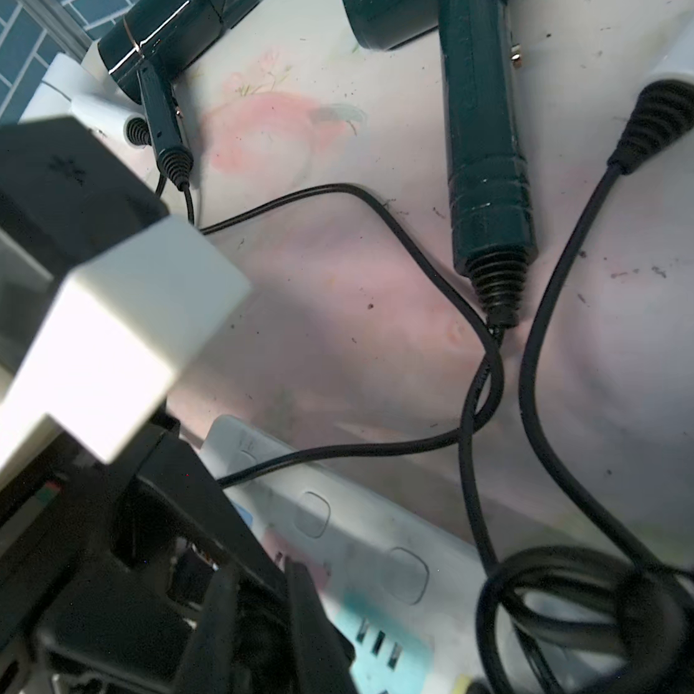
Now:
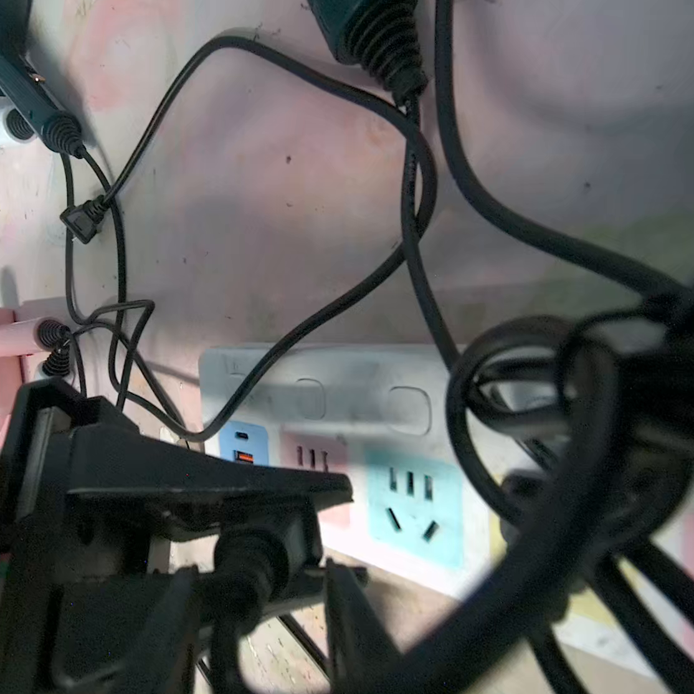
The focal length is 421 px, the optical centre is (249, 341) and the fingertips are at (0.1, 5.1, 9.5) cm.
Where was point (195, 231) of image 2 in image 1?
[256, 309]
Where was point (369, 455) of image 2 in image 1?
[349, 596]
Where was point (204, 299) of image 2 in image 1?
[233, 368]
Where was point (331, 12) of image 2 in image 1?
[467, 237]
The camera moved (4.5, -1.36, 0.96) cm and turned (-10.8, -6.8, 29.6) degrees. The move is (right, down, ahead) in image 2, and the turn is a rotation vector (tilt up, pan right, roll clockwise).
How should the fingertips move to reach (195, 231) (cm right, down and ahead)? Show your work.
In image 1: (256, 309)
Lens distortion: small
Corrected for the turn = (256, 309) rotated by (10.8, 6.8, -29.6) degrees = (267, 218)
Shift in x = 267 - 195 = 72 px
Pixels from centre = 267 - 249 = 18 px
Depth = (focal length · move right - pixels from centre · move ahead) / shift = (421 · 4.5 - 18 · 0.96) / 72 = (1894.5 - 17.28) / 72 = 1877.22 / 72 = 26.1 cm
Right of the camera ≈ -3.3 cm
Down from the camera ≈ -6.3 cm
Offset = (right, down, depth) - fingertips = (-3.3, -6.3, 26.1) - (0.1, 5.1, 9.5) = (-3.4, -11.4, 16.6) cm
Between the fingers? no
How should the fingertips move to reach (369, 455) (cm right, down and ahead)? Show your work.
In image 1: (349, 596)
Lens distortion: small, but non-square pixels can throw off triangulation
Depth ≈ 15.7 cm
Right of the camera ≈ 4.5 cm
Down from the camera ≈ 3.9 cm
Offset = (right, down, depth) - fingertips = (4.5, 3.9, 15.7) - (0.1, 5.1, 9.5) = (4.4, -1.2, 6.2) cm
Between the fingers? no
